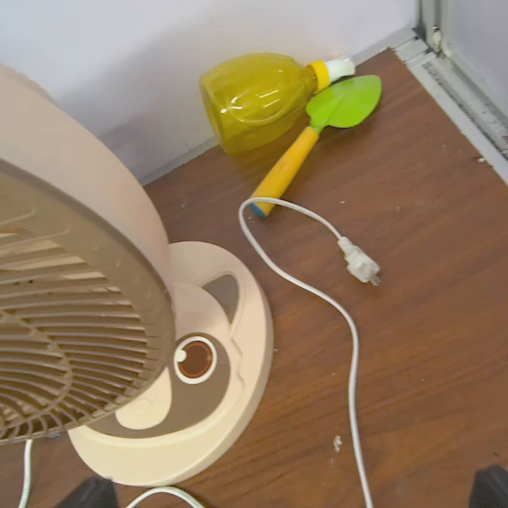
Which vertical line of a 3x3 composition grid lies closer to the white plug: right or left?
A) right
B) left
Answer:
A)
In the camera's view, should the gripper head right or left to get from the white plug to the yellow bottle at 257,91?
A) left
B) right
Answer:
A)
